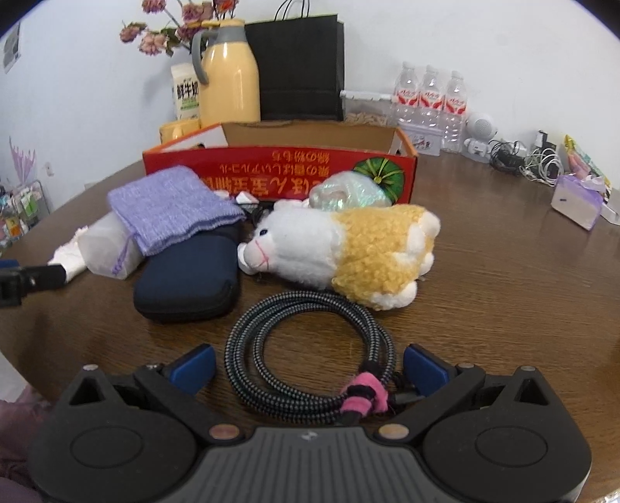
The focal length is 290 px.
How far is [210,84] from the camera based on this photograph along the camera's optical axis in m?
0.476

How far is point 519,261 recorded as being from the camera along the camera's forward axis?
0.801ft

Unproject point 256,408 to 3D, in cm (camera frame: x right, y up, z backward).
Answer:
(-2.6, -6.2, -12.8)

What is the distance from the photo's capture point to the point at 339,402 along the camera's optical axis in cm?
12.0

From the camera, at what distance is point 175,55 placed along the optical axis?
645mm

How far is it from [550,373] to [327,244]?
0.179 metres

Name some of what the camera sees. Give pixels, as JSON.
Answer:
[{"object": "coiled cable", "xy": [310, 352]}]

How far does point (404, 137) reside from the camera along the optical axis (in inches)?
13.45

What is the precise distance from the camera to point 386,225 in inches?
6.13

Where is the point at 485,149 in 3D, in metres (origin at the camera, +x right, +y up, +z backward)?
(0.458, 0.342, -0.601)

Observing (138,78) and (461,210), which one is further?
(138,78)

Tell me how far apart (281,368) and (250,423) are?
0.122ft

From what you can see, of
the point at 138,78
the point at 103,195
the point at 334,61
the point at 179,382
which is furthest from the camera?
the point at 138,78

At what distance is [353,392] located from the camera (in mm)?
114

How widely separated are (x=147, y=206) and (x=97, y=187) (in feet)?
1.276

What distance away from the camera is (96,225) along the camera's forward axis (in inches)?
8.15

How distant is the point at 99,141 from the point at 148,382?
1.350 metres

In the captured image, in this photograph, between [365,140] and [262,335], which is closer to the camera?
[262,335]
